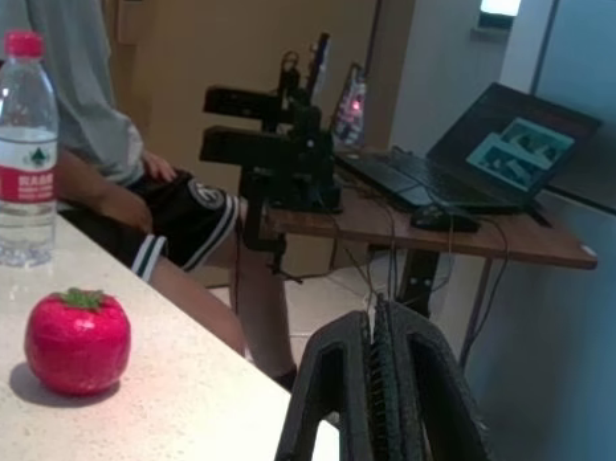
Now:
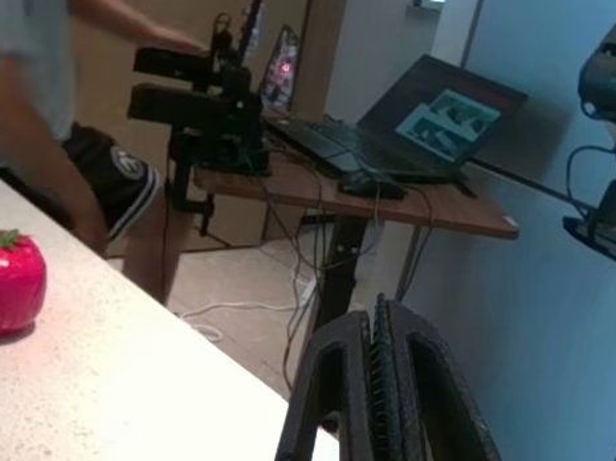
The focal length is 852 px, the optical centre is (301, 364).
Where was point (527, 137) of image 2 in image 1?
[603, 162]
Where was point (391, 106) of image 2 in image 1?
[461, 136]
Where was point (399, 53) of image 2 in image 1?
[466, 82]
